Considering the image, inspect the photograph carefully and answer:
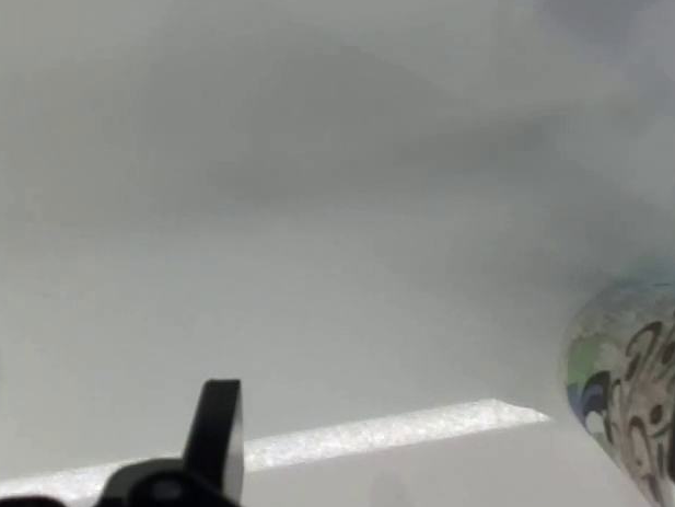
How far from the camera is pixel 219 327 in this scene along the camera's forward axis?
28.5 centimetres

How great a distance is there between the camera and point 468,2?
28.7 cm

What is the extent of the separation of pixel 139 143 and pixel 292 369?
96mm

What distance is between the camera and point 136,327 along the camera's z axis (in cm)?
28.3

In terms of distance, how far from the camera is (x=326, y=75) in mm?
284

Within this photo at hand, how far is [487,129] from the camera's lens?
289 millimetres

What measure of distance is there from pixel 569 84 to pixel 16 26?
0.192 meters

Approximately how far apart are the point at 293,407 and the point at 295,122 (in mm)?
102

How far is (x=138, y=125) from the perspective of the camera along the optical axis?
0.280 m

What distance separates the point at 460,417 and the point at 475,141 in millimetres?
100

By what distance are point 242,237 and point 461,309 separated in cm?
8.3

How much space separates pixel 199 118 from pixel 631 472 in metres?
0.178

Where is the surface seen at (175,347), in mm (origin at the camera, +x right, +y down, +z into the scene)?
(-58, 34, 284)

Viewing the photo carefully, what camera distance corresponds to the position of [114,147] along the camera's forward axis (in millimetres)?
280

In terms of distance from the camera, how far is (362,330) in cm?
28.9

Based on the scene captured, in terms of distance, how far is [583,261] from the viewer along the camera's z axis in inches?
11.54

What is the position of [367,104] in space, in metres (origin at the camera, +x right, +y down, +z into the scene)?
(0.010, -0.052, 0.286)

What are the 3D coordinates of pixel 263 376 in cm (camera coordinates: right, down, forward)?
(-2.7, 4.4, 28.7)
